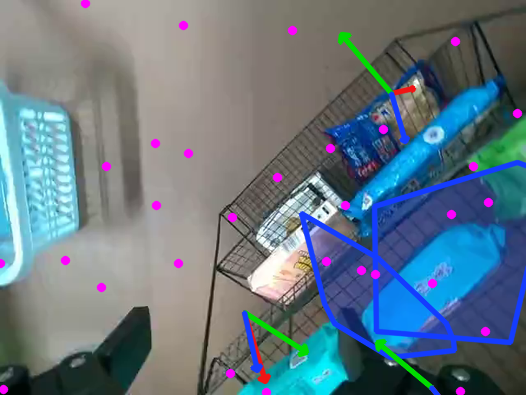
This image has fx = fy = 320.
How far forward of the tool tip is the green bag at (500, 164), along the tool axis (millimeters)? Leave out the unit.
50
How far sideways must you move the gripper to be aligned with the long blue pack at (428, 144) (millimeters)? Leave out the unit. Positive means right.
201
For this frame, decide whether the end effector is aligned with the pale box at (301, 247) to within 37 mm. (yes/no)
no
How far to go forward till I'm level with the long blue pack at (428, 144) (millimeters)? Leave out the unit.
230
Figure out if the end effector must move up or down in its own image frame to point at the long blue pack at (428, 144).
up
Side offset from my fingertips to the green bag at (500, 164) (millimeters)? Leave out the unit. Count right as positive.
156
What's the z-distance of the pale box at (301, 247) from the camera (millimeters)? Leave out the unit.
408
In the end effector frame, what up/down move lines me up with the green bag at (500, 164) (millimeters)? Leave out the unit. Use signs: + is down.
-70
